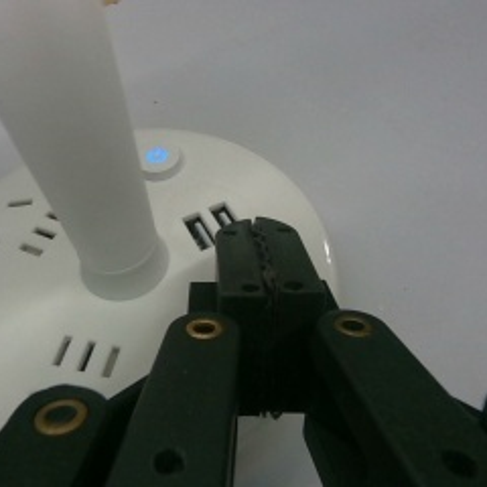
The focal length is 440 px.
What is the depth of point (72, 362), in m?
0.104
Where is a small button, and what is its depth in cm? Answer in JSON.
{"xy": [161, 161], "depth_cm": 13.9}
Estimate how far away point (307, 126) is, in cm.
19.1
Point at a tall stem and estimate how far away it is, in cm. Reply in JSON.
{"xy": [65, 143], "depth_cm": 7.1}
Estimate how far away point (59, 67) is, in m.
0.063
